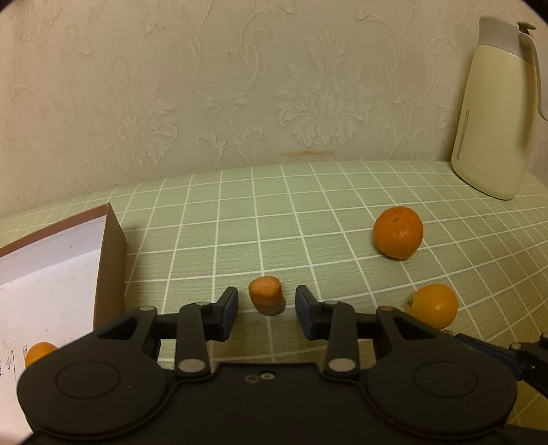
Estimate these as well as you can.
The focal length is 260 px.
Find the distance between the short orange stump and the camera. Report lengths in inches. A rough figure will do.
=> 6
Checking: how far is the open box from my camera right now in inches? A rough figure will do.
=> 7
Tell me if the short orange stump would slide into a 0.35 inches opening without touching the sides. Answer yes or no.
=> No.
